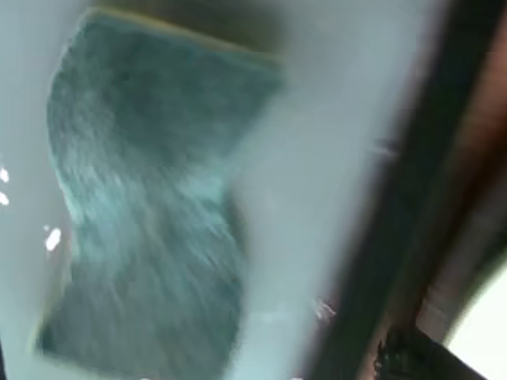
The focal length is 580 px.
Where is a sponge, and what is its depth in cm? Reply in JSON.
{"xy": [151, 215], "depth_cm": 18.1}
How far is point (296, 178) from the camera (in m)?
0.20
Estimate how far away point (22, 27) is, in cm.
19.2
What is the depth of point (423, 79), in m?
0.20
